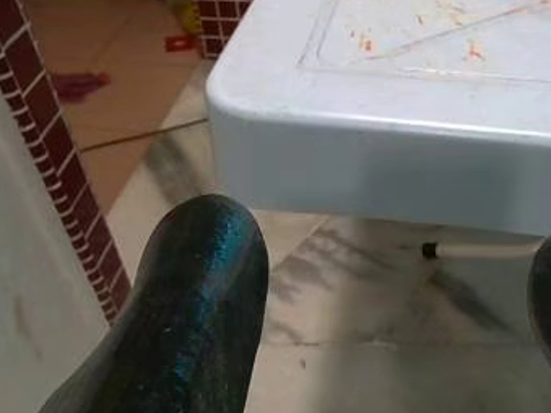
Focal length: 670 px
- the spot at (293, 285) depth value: 1121 mm
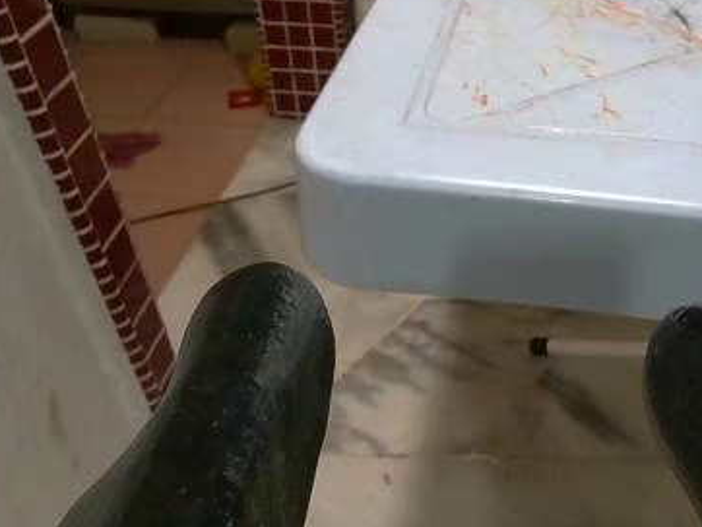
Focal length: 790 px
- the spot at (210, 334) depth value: 88 mm
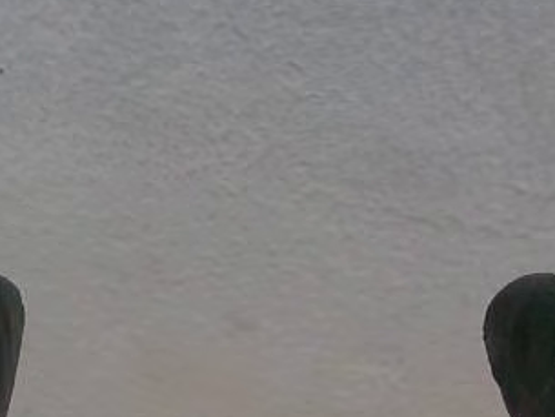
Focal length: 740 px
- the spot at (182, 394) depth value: 217 mm
